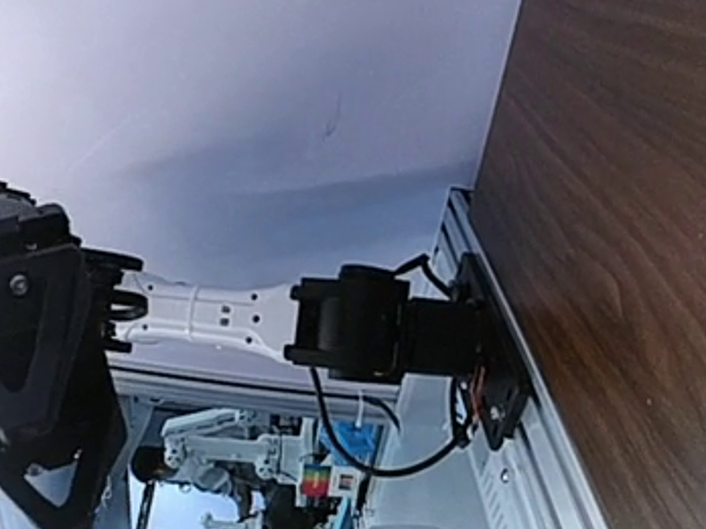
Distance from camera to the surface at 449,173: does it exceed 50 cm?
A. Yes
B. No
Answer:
A. Yes
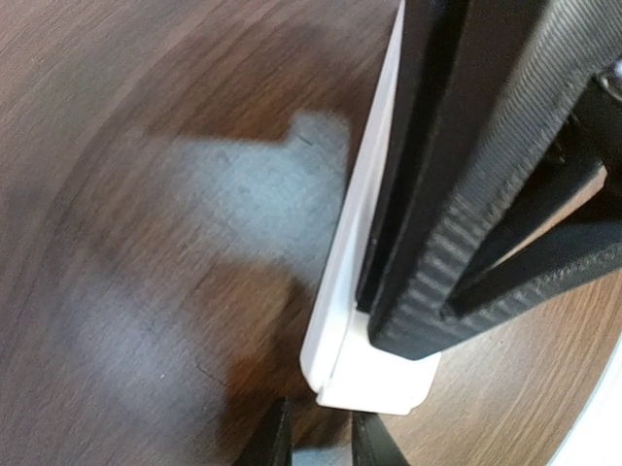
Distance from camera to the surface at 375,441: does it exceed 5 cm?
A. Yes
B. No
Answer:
A. Yes
